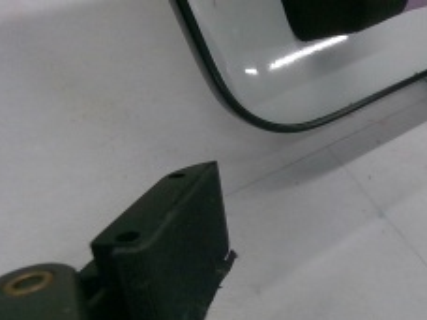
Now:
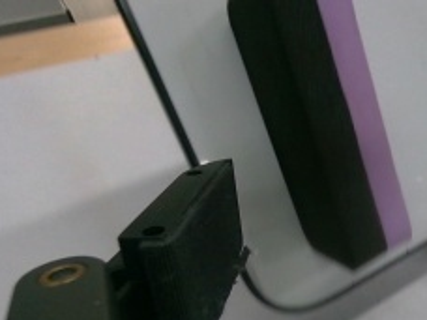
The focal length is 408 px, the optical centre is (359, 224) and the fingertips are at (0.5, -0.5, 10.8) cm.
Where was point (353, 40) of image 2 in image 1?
out of view
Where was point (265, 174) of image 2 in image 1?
out of view
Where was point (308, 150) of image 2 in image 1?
out of view
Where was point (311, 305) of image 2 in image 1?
[300, 127]
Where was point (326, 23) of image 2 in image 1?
out of view
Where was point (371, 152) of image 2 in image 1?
out of view
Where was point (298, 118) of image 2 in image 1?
out of view
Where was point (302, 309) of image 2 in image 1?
[289, 130]
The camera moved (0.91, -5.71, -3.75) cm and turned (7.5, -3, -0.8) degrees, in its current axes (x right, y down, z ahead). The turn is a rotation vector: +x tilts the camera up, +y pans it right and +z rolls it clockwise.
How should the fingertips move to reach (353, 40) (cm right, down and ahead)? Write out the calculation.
In image 1: out of view, so can't triangulate
Depth by eye ≈ 14.1 cm
Right of the camera = (x − centre x) × depth / focal length = (353 − 359) × 14.1 / 408 = -0.2 cm
Down from the camera = (y − centre y) × depth / focal length = (40 − 224) × 14.1 / 408 = -6.4 cm
From the fingertips = (right, down, depth) − fingertips = (-0.2, -6.4, 14.1) − (0.5, -0.5, 10.8) = (-0.7, -5.9, 3.3) cm
Is that point where the fingertips would close? no
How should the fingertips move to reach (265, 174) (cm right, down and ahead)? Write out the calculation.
In image 1: out of view, so can't triangulate
Depth by eye ≈ 17.6 cm
Right of the camera = (x − centre x) × depth / focal length = (265 − 359) × 17.6 / 408 = -4.1 cm
Down from the camera = (y − centre y) × depth / focal length = (174 − 224) × 17.6 / 408 = -2.2 cm
From the fingertips = (right, down, depth) − fingertips = (-4.1, -2.2, 17.6) − (0.5, -0.5, 10.8) = (-4.6, -1.7, 6.8) cm
Is that point where the fingertips would close? no
